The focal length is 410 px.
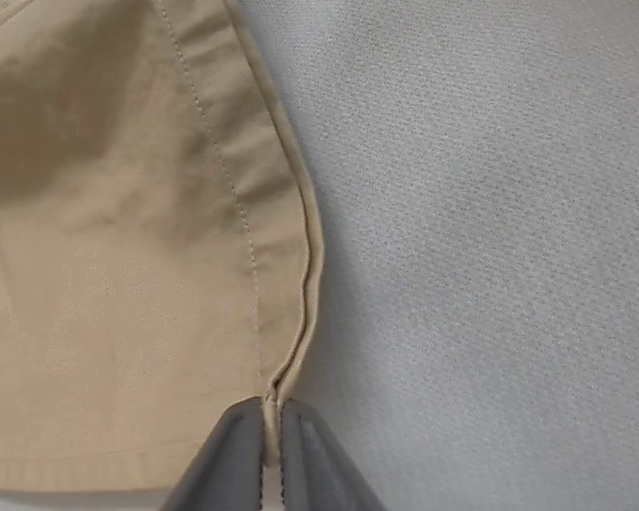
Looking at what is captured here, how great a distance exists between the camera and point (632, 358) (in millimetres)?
96

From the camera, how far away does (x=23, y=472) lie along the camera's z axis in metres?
0.14

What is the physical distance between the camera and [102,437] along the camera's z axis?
0.430ft

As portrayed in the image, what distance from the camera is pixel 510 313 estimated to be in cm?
10.6

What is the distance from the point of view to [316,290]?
0.12 metres

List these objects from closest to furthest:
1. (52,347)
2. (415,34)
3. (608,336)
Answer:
1. (608,336)
2. (415,34)
3. (52,347)

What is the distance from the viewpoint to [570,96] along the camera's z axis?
103 mm

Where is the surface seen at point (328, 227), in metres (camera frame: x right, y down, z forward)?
(0.003, -0.008, 0.123)

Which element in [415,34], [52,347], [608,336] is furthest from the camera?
[52,347]

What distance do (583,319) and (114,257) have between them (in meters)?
0.15

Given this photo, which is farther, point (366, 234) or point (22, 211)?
point (22, 211)

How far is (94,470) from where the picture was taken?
128 millimetres

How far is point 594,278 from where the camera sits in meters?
0.10

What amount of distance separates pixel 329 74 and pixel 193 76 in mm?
46

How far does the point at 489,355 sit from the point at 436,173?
0.169 ft

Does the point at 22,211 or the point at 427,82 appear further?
the point at 22,211

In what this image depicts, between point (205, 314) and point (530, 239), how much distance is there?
96 millimetres

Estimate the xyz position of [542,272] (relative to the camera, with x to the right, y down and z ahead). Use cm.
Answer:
(5.9, 0.6, 10.4)

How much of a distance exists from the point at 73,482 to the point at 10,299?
8.4cm

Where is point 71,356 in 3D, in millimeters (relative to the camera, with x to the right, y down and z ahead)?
(-93, 41, 140)

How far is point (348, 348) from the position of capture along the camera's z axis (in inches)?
4.70

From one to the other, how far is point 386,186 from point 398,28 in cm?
5.4

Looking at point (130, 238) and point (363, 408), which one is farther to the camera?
point (130, 238)
